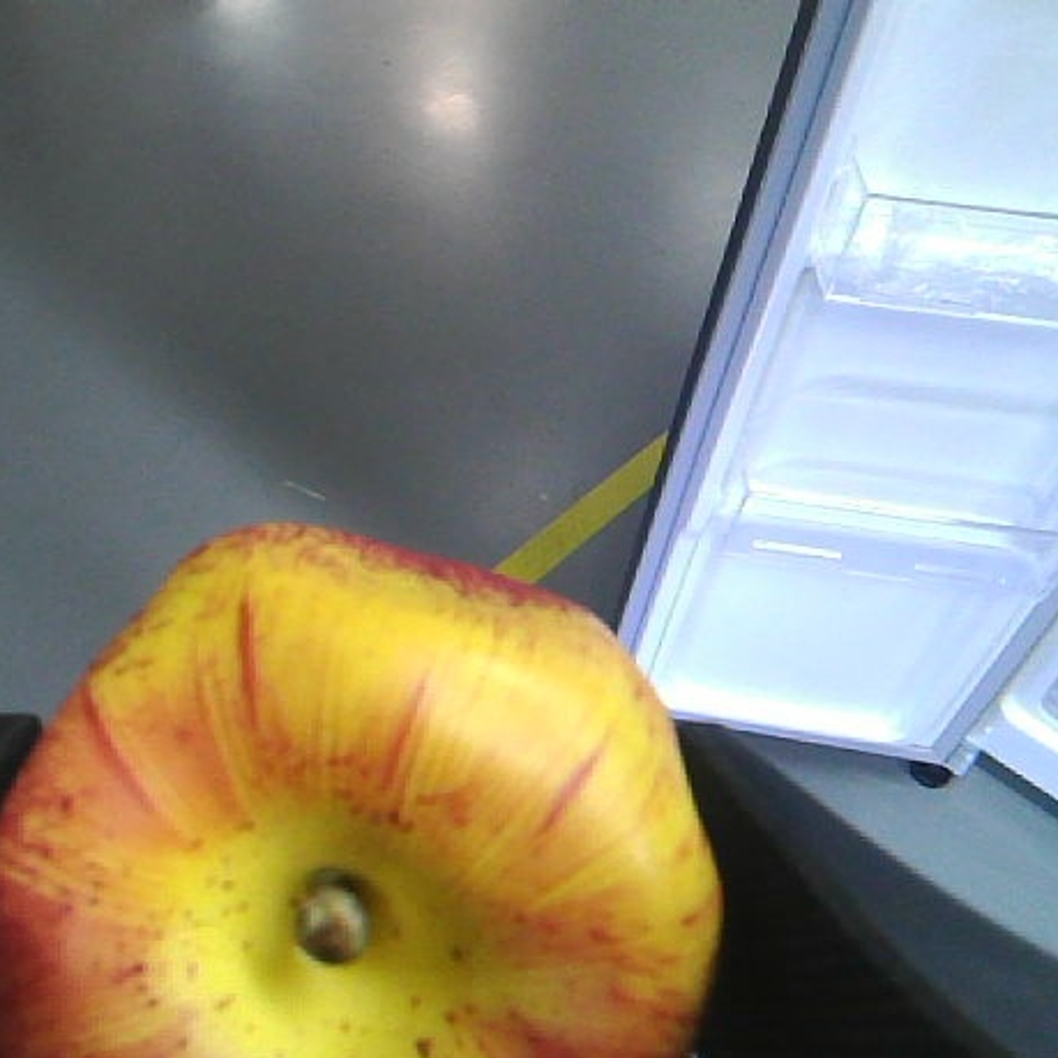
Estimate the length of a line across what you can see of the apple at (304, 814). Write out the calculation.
Physical size ≈ 6.0 cm
Opposite edges: (1, 814), (697, 814)
Size in the image = 697 - 1 = 696 px
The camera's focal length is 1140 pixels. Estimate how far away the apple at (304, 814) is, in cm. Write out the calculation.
Depth = focal length × physical size / size in the image = 1140 × 6.0 / 696 = 9.8 cm
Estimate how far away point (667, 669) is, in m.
1.212
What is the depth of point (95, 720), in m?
0.101
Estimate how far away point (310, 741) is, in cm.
9.7
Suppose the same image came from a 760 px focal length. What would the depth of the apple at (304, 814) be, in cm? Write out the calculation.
Depth = focal length × physical size / size in the image = 760 × 6.0 / 696 = 6.6 cm
